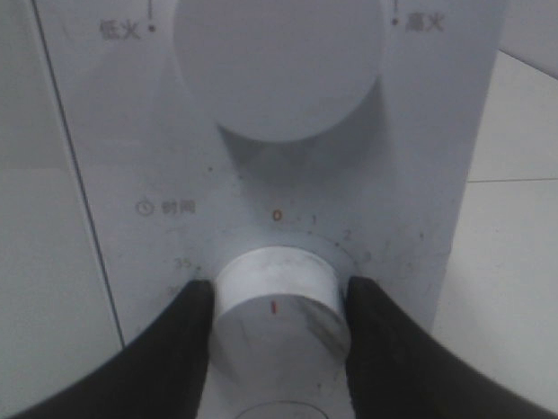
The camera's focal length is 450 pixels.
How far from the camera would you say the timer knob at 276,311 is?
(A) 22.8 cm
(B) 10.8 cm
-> B
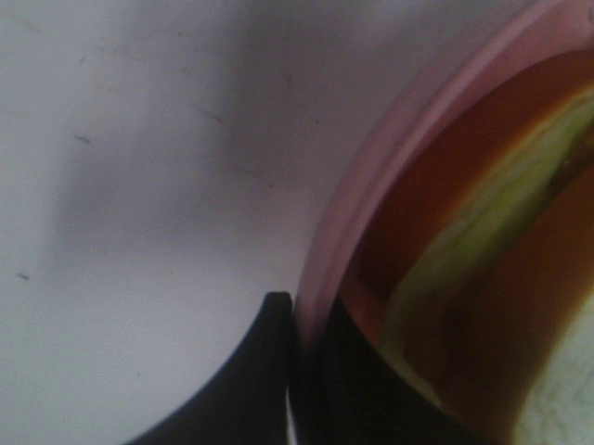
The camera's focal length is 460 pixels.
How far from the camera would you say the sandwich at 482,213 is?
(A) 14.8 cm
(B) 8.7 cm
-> B
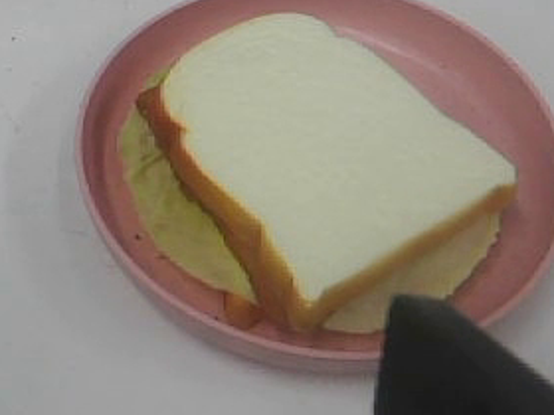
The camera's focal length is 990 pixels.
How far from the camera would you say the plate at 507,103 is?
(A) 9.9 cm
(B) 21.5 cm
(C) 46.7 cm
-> C
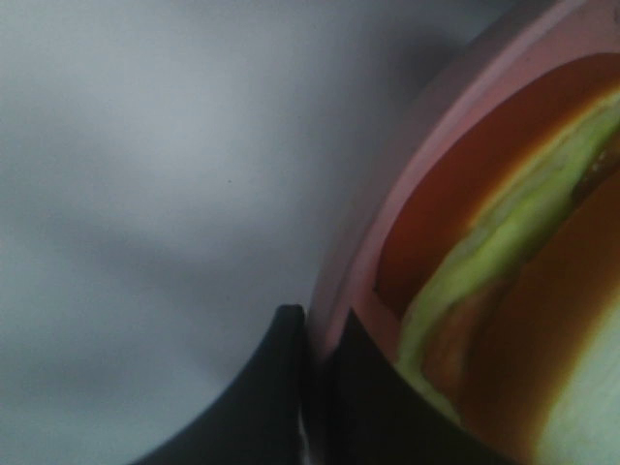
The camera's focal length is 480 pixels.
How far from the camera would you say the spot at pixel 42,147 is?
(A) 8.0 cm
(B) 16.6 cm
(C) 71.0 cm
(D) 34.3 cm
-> B
